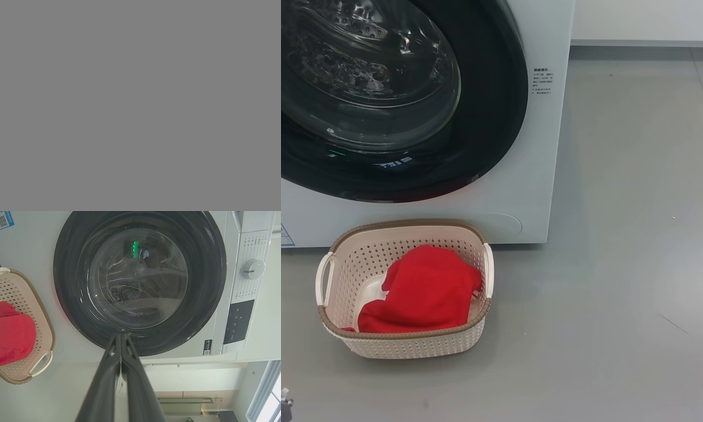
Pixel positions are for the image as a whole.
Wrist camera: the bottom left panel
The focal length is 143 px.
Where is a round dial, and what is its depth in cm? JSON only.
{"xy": [253, 269], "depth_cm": 39.9}
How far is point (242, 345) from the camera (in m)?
0.519
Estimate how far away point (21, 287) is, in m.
0.393
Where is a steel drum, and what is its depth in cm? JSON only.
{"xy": [125, 294], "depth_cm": 47.6}
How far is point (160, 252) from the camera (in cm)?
40.8
